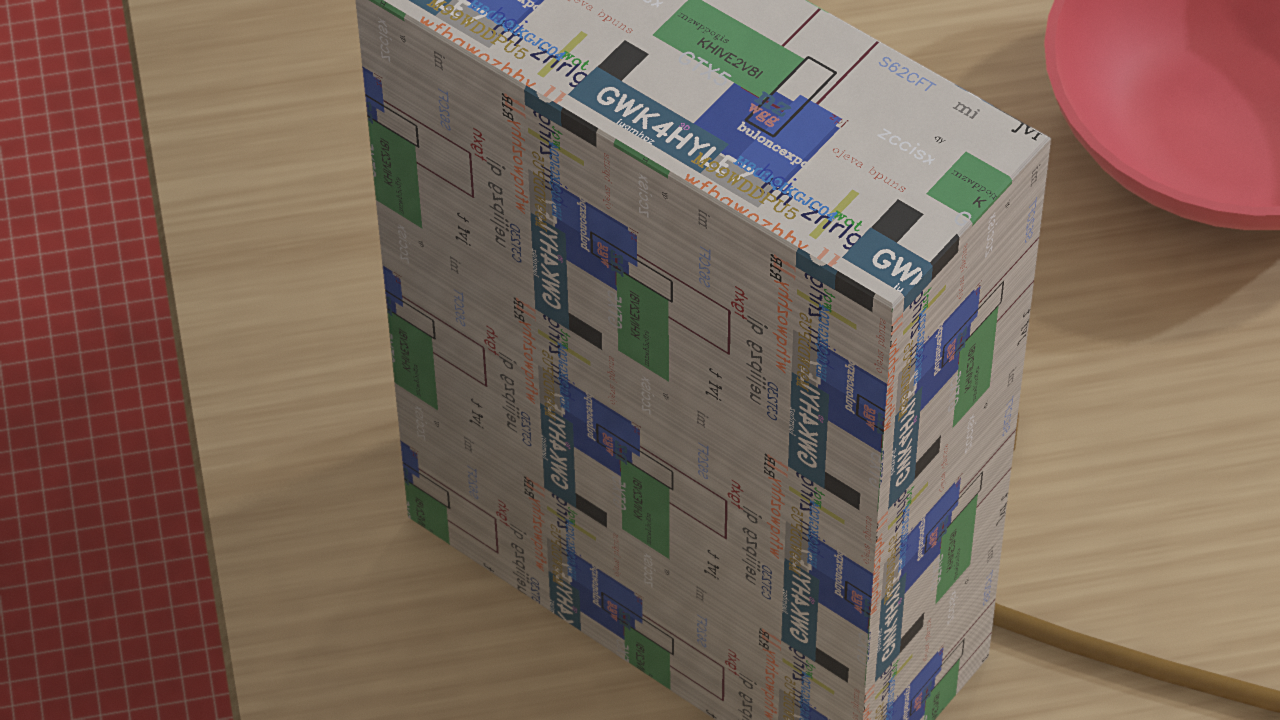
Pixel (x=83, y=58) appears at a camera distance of 80.4 in.
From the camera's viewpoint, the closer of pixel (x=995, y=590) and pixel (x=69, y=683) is pixel (x=995, y=590).
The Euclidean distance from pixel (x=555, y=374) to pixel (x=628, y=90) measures 4.1 in.
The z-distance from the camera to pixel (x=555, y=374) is 37.0 in.
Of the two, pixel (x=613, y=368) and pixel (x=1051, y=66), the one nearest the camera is pixel (x=613, y=368).
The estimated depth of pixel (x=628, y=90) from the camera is 33.7 in.
